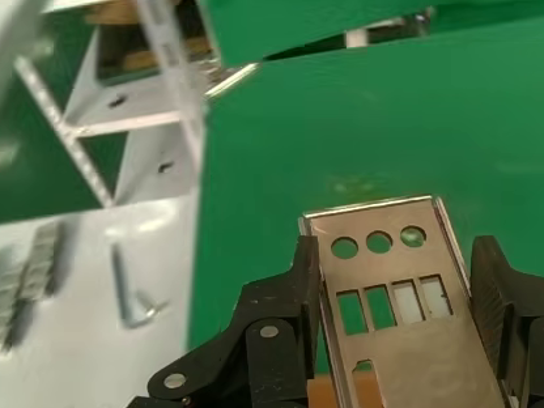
Relative to the camera, the point at (x=421, y=263) sits at a depth of 17.3 centimetres.
The estimated depth of the point at (x=63, y=49) from the camera is 264.8 centimetres.
The point at (x=358, y=237) and the point at (x=531, y=49) differ in depth, and the closer of them is the point at (x=358, y=237).
The distance from the camera to the point at (x=304, y=25) is 124.8 centimetres.
